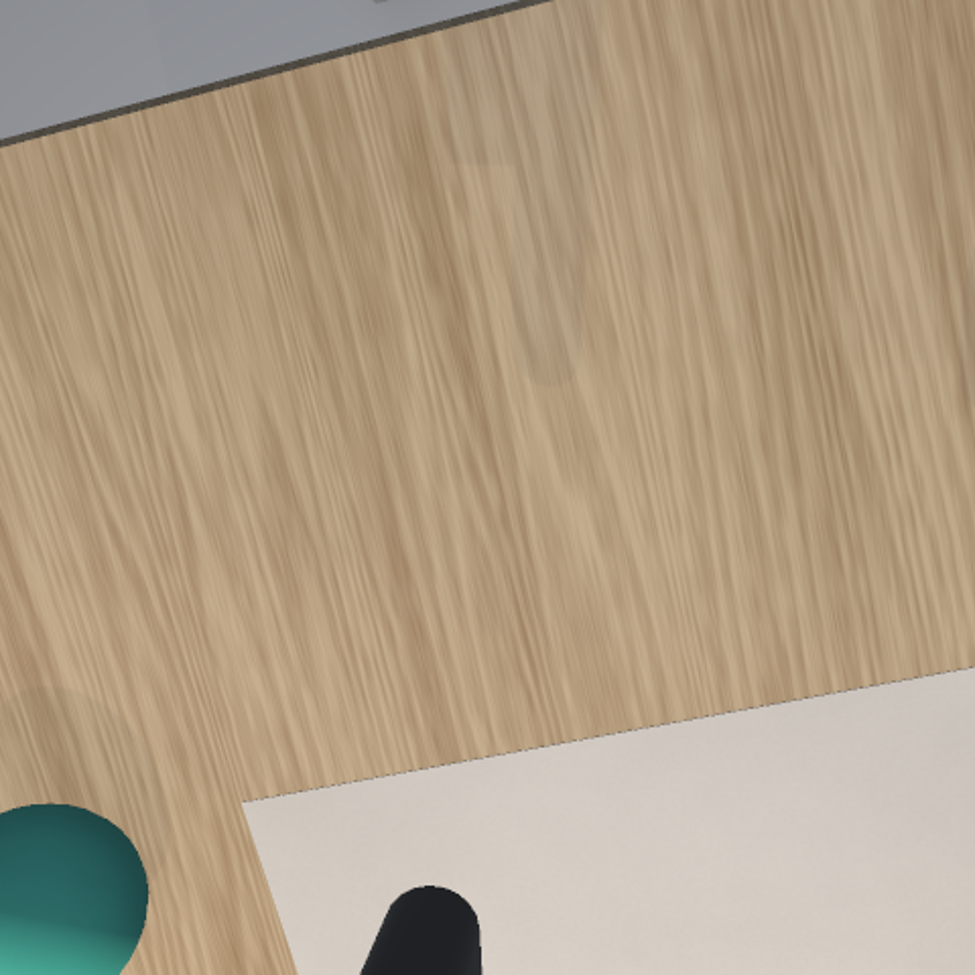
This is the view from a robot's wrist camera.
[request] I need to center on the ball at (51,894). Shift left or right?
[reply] left
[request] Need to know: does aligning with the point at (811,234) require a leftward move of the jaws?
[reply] no
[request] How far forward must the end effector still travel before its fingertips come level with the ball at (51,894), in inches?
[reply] around 2.5 in
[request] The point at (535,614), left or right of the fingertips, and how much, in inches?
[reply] 1.3 in to the left
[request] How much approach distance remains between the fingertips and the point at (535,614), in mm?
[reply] around 84 mm
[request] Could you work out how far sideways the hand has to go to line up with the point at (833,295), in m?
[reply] 0.020 m to the right
